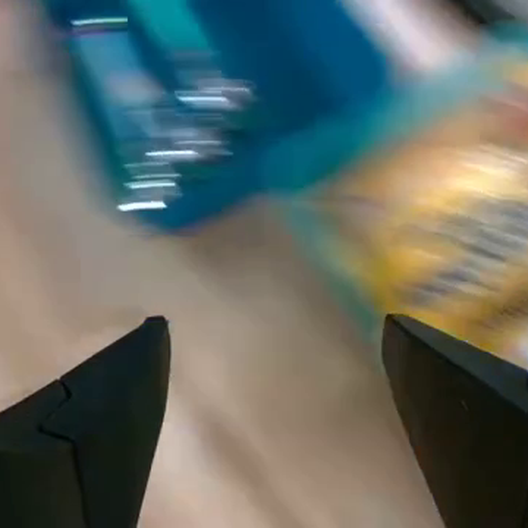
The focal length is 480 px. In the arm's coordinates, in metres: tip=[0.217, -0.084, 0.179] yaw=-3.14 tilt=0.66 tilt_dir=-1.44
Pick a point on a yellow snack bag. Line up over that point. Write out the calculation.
Yellow snack bag: pixel (509, 220)
Going straight down, the gripper lands at: (291, 384)
Gap right in the image ≈ 0.098 m
Gap up in the image ≈ 0.066 m
Image right, in the arm's axes = (cos(yaw), sin(yaw)) = (cos(-3.14), sin(-3.14)) = (-1.000, -0.002)
Image up, in the arm's axes = (-sin(yaw), cos(yaw)) = (0.002, -1.000)
Move = gap right * image right + gap up * image up = 0.098 * (-1.000, -0.002) + 0.066 * (0.002, -1.000) = (-0.098, -0.066) m
New position = tip + move = (0.217, -0.084) + (-0.098, -0.066) = (0.119, -0.150) m
Distance to move = sqrt((-0.098)^2 + (-0.066)^2) = 0.118 m
Lined up already (within 0.02 m)? 0.118 >= 0.02, so no
